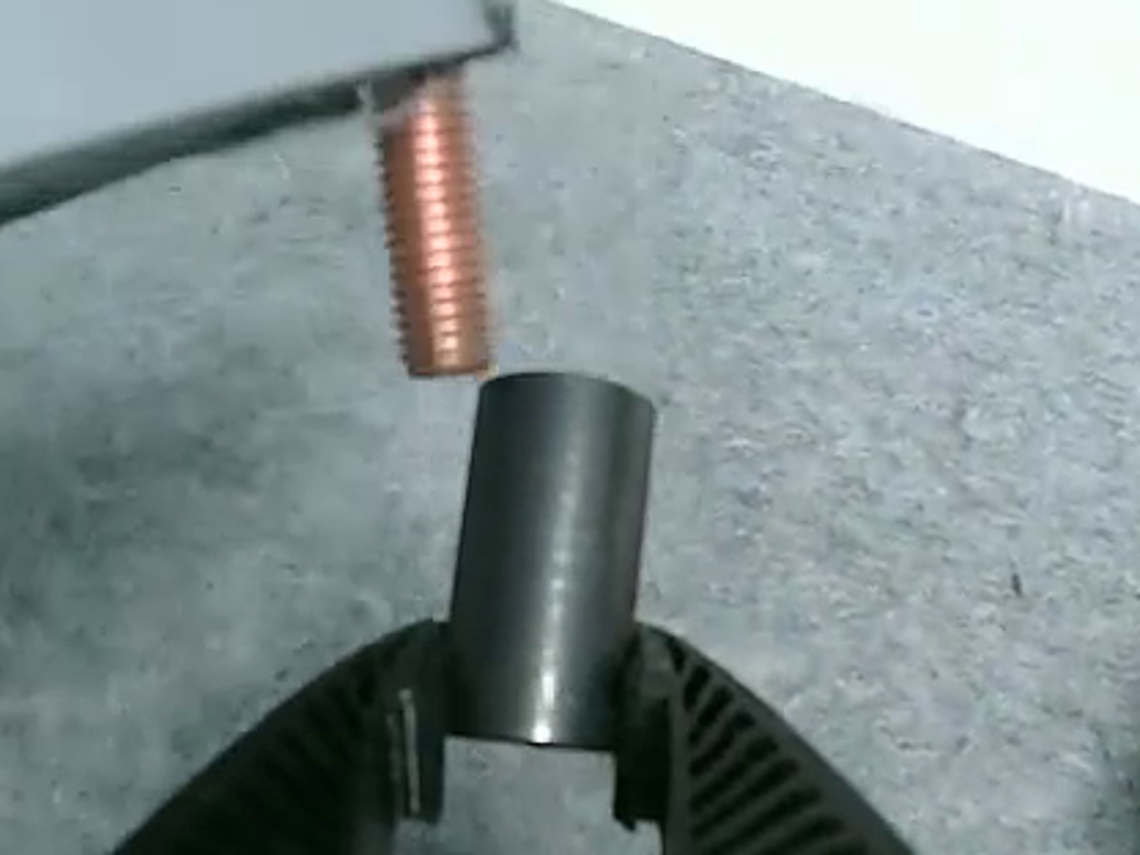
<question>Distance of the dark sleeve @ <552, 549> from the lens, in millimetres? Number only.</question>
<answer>129</answer>
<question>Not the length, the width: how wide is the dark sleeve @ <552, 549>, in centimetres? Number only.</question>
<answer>2.0</answer>
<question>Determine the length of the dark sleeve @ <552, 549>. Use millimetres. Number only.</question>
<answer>39</answer>
